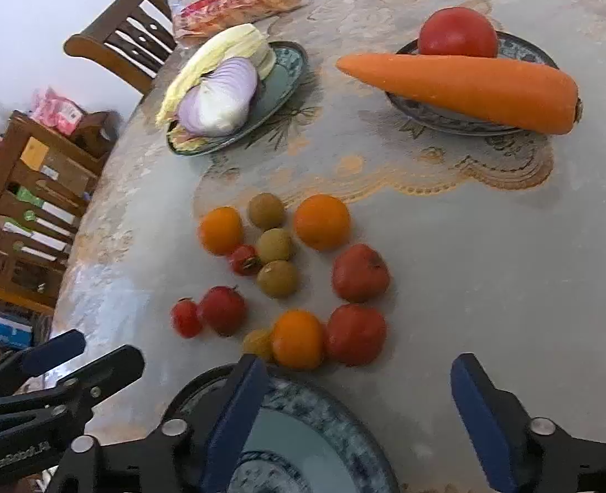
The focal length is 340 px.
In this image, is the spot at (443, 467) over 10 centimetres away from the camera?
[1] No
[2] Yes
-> 2
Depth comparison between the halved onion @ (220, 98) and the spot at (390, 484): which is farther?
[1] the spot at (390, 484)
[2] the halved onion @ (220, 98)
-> 2
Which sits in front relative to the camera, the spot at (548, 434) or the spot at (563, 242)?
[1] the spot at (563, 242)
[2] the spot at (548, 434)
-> 2
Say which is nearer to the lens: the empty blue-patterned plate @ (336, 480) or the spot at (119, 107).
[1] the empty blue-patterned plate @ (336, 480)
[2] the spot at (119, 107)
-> 1
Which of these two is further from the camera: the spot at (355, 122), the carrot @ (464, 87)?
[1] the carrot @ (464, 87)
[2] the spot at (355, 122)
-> 2
